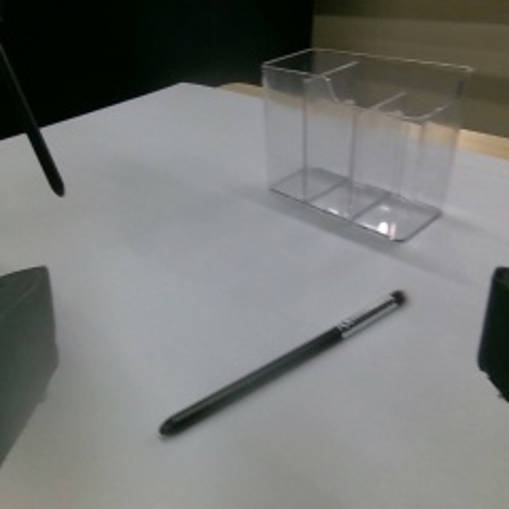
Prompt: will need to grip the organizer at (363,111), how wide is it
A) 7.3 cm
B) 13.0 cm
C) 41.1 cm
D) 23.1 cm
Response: B)

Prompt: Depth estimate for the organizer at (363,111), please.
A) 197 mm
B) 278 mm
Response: B)

